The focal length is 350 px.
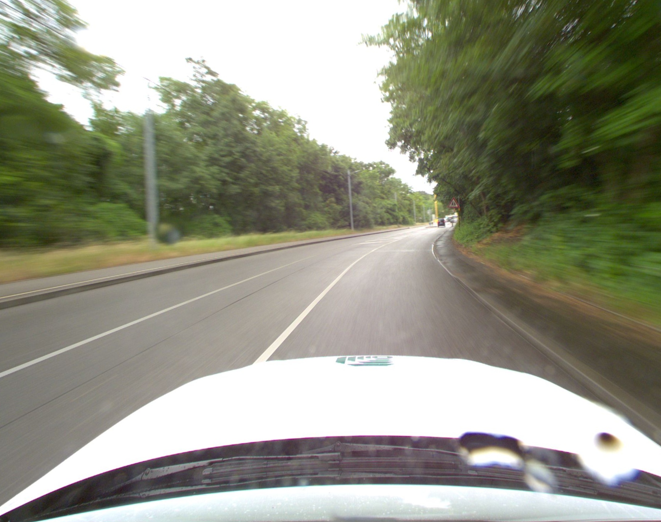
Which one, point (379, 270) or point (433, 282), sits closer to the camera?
point (433, 282)

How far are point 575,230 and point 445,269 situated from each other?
14.8 feet

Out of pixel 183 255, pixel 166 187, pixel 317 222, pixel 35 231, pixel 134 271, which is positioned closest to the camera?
pixel 134 271

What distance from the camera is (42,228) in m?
14.9

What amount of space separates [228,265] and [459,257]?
9116mm

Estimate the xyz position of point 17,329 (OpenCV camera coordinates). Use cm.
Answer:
(-474, 98, 589)

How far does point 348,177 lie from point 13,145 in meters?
44.0

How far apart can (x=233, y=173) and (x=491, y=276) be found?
2528cm

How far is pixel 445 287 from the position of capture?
8.39 m

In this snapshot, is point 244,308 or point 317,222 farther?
point 317,222

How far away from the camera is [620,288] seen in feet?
16.2

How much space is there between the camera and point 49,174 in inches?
621

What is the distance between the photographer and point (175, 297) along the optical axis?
7908 millimetres

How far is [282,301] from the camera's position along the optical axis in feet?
23.8

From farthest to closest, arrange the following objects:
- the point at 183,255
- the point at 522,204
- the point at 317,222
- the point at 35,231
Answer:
the point at 317,222 → the point at 183,255 → the point at 35,231 → the point at 522,204

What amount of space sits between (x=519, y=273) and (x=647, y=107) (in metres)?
4.77

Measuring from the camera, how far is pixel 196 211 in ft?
112

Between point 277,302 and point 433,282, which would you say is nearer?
point 277,302

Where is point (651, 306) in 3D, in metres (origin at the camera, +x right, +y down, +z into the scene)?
(4.18, 0.59, 4.29)

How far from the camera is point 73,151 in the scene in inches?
647

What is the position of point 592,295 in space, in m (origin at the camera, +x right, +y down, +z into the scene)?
(4.24, 0.55, 5.37)

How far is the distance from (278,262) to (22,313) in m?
8.44

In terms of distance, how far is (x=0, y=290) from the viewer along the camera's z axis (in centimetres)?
913
